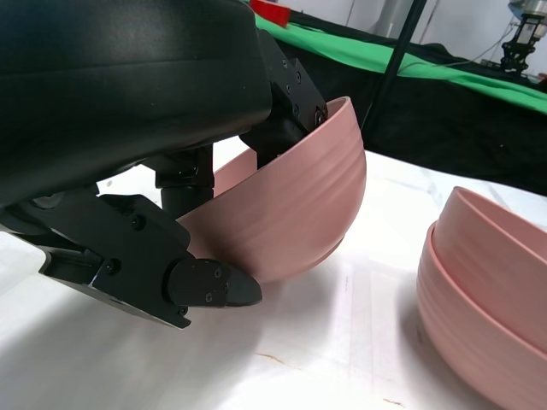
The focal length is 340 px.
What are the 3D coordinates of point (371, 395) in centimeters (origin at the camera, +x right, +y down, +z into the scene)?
(4.3, 8.9, 15.7)

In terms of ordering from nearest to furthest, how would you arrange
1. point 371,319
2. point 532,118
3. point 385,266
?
point 371,319
point 385,266
point 532,118

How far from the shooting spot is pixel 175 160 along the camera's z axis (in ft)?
0.438

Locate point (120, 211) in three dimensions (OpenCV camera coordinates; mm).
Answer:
(-40, 2, 86)

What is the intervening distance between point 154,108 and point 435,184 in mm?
421

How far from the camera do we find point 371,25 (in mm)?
2118

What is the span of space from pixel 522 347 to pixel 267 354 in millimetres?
105

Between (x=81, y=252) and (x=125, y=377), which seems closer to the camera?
(x=81, y=252)

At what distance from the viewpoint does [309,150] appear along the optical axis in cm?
11.7

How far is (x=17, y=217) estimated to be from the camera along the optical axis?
0.067 metres

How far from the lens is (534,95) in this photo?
73.2cm

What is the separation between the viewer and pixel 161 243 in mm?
93

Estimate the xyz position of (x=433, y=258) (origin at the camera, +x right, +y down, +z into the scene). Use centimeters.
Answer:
(7.4, 2.5, 15.9)

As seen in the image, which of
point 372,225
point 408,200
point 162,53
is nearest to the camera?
point 162,53

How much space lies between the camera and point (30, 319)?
5.86 inches

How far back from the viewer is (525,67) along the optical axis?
1.074m

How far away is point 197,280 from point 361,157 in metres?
0.085

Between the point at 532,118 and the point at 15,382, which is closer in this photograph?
the point at 15,382

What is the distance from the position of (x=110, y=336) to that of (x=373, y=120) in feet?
2.284

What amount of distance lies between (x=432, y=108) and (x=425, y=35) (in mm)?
841

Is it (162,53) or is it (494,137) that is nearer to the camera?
(162,53)

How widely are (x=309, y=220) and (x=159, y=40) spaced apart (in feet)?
0.258

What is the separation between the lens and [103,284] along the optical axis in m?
0.078
